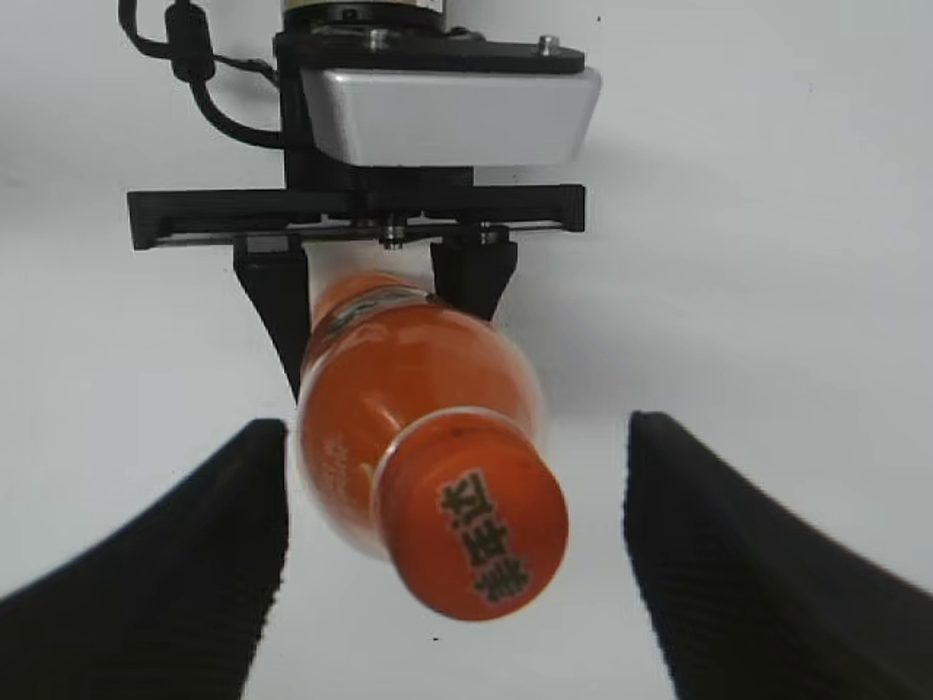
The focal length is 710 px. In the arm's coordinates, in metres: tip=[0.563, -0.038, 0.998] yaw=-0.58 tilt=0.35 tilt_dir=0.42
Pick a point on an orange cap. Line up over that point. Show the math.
Orange cap: at (474, 530)
Spot straight below the gripper: (462, 472)
Offset right in the image ≈ -0.001 m
Offset up in the image ≈ -0.004 m
Image right, in the arm's axes = (cos(yaw), sin(yaw)) = (cos(-0.58), sin(-0.58)) = (0.836, -0.548)
Image up, in the arm's axes = (-sin(yaw), cos(yaw)) = (0.548, 0.836)
Move = offset right * image right + offset up * image up = -0.001 * (0.836, -0.548) + (-0.004) * (0.548, 0.836) = (-0.003, -0.003) m
Target = tip + move = (0.563, -0.038) + (-0.003, -0.003) = (0.560, -0.041) m
Length of the move = sqrt((-0.003)^2 + (-0.003)^2) = 0.004 m
Lined up before the move (within 0.02 m)? 0.004 < 0.02, so yes
